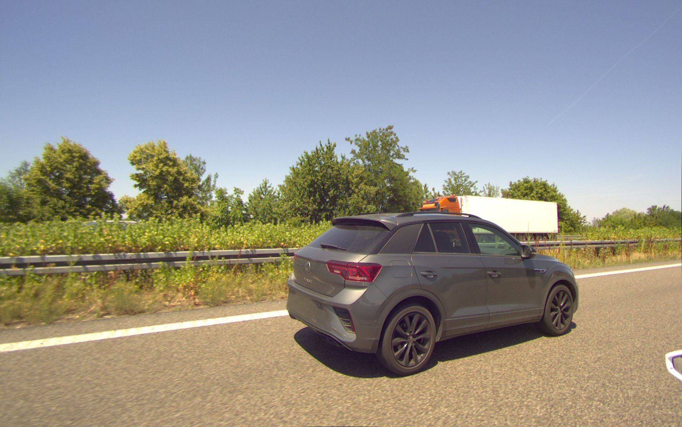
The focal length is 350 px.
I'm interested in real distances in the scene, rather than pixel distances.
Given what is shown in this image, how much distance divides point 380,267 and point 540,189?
58805mm

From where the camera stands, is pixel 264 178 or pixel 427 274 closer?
pixel 427 274

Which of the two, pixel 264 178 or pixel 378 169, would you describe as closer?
pixel 264 178

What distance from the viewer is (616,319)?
209 inches

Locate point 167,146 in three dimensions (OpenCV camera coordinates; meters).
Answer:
(-14.76, -5.59, 29.28)

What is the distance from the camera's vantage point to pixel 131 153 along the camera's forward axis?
91.2ft

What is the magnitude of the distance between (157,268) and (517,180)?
6065 cm

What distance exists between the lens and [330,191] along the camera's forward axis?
35.0 meters

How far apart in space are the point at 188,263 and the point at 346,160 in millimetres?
37198

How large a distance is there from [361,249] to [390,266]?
0.42 meters

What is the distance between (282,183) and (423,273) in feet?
118

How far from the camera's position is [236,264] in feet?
8.53

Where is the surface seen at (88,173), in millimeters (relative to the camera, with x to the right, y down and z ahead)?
(-19943, -3171, 27383)

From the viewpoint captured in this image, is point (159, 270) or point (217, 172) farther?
point (217, 172)

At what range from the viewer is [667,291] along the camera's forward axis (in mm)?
7550

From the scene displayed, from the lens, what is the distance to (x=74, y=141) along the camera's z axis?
84.4ft

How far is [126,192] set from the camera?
2879 cm

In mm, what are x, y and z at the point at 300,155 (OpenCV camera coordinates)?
(-4402, -5929, 35865)

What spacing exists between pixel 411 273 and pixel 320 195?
34.0 meters

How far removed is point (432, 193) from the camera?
46.9m

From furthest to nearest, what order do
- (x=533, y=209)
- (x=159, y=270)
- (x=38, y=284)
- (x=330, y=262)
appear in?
(x=533, y=209), (x=38, y=284), (x=330, y=262), (x=159, y=270)

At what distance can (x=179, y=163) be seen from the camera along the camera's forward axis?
30.9m

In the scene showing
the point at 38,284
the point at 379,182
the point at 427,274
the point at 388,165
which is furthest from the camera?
the point at 379,182
